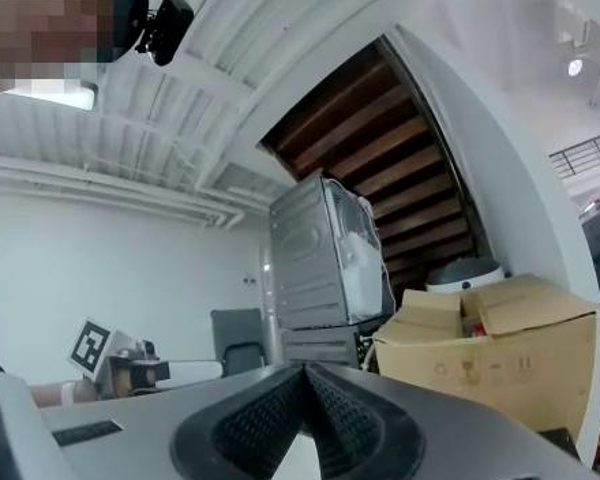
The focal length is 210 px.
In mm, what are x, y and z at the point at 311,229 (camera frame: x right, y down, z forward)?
(61, -55, 1094)

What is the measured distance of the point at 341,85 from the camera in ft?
4.396

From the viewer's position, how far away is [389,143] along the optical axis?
59.11 inches

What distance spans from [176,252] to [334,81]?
7.443 ft

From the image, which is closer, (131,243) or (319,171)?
(319,171)

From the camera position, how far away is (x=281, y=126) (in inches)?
68.38

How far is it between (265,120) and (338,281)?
131.0 centimetres

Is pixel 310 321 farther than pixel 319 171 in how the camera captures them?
No

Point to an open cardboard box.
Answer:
[499, 347]

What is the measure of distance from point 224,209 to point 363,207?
1626 millimetres

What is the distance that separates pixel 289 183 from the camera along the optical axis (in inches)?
84.76

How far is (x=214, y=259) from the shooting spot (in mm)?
2447

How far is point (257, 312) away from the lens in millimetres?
2392

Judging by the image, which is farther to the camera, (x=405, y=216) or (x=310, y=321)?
(x=405, y=216)

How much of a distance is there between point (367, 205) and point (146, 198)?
2106mm

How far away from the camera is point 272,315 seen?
8.481ft

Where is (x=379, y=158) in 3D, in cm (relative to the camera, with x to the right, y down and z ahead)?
(65.7, -68.9, 161.0)

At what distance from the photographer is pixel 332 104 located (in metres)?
1.410
